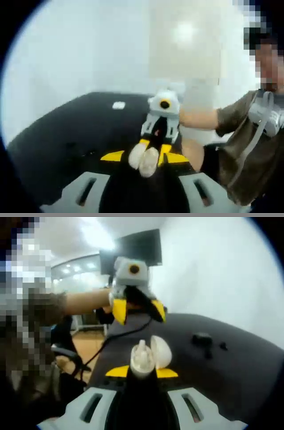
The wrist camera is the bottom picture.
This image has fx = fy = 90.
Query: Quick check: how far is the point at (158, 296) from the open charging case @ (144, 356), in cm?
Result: I get 163.5 centimeters.
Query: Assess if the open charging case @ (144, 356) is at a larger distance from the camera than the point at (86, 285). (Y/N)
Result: N.
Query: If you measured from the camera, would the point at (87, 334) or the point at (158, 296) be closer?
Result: It's the point at (158, 296).
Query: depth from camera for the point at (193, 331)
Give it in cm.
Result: The point at (193, 331) sits about 30.3 centimeters away.
